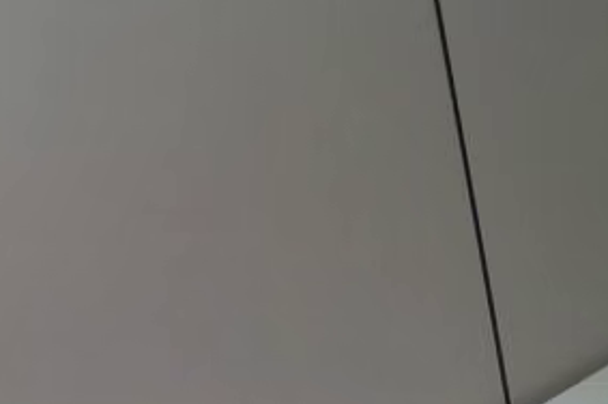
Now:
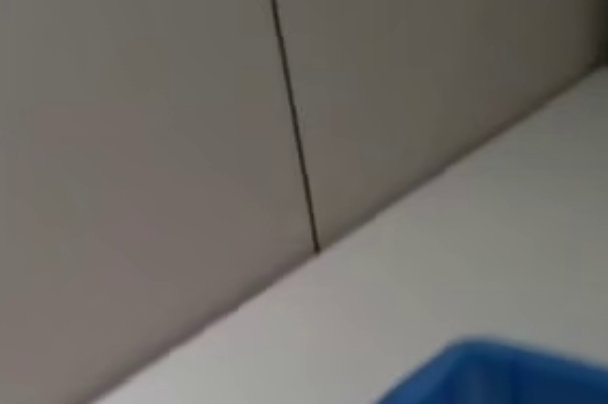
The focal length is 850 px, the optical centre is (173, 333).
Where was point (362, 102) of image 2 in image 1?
[566, 260]
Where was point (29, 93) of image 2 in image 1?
[200, 272]
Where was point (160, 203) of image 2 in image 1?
[333, 372]
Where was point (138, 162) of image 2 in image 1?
[311, 333]
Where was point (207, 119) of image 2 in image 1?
[387, 287]
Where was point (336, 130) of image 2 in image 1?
[535, 290]
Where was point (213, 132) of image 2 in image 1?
[394, 299]
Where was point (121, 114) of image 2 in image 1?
[295, 288]
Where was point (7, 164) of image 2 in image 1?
[176, 340]
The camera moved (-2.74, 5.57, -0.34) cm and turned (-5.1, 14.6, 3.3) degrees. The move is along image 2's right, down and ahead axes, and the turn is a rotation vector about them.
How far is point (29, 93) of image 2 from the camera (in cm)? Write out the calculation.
Same point in image 1: (200, 272)
Lens distortion: small
Without the rotation = (200, 272) rotated by (5.1, -14.6, -3.3) degrees = (-27, 197)
Parallax in y = 197 - 93 = 104 px
Pixels from centre = 197 - 333 = -136 px
Depth = (focal length · move down - pixels from centre · move ahead) / parallax = (850 · 5.57 - (-136) · (-0.34)) / 104 = (4734.5 - 46.24) / 104 = 4688.26 / 104 = 45.1 cm
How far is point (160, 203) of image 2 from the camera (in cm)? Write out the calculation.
Same point in image 1: (333, 372)
Lens distortion: small
Without the rotation = (333, 372) rotated by (5.1, -14.6, -3.3) degrees = (114, 293)
Parallax in y = 293 - 203 = 90 px
Pixels from centre = 293 - 333 = -40 px
Depth = (focal length · move down - pixels from centre · move ahead) / parallax = (850 · 5.57 - (-40) · (-0.34)) / 90 = (4734.5 - 13.6) / 90 = 4720.9 / 90 = 52.5 cm
